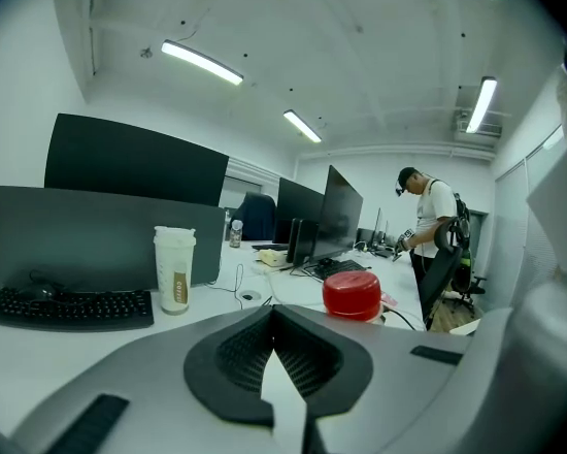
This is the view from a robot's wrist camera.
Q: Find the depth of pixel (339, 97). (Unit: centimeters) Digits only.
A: 239.0
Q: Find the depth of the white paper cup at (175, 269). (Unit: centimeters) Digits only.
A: 26.4
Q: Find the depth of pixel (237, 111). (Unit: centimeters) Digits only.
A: 288.4
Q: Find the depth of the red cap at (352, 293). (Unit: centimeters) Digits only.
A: 7.3
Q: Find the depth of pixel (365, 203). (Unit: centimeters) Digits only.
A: 324.9
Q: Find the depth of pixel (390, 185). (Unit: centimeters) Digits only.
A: 296.5
